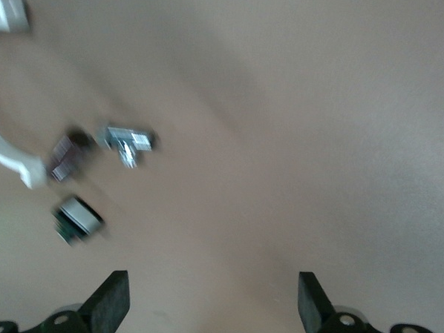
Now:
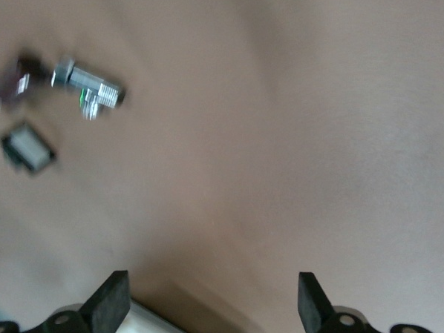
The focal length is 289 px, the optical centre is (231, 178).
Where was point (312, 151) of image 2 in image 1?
[332, 133]
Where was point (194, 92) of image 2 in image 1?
[212, 115]
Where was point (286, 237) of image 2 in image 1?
[339, 237]
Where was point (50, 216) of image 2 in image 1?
hidden
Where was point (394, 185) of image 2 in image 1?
[425, 140]
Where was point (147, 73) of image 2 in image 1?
[169, 112]
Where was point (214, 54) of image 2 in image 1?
[221, 76]
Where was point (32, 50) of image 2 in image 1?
[74, 126]
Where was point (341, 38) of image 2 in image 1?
[321, 24]
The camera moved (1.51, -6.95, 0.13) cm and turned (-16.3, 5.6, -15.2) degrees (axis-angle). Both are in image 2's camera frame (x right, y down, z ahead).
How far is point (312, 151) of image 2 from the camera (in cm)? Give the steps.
In image 1: (332, 133)
Lens distortion: small
Without the rotation = (332, 133) rotated by (16.3, -5.6, 15.2) degrees = (327, 73)
Shift in y = 73 - 151 = -78 px
Pixels from centre = 73 - 178 = -105 px
Depth = (focal length × move down - pixels from centre × move ahead) / shift = (289 × (-6.95) - (-105) × 0.13) / (-78) = (-2008.55 - (-13.65)) / (-78) = -1994.9 / (-78) = 25.6 cm
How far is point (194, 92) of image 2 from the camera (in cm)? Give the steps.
In image 1: (212, 115)
Lens distortion: small
Without the rotation = (212, 115) rotated by (16.3, -5.6, 15.2) degrees = (211, 13)
Shift in y = 13 - 92 = -79 px
Pixels from centre = 13 - 178 = -165 px
Depth = (focal length × move down - pixels from centre × move ahead) / shift = (289 × (-6.95) - (-165) × 0.13) / (-79) = (-2008.55 - (-21.45)) / (-79) = -1987.1 / (-79) = 25.2 cm
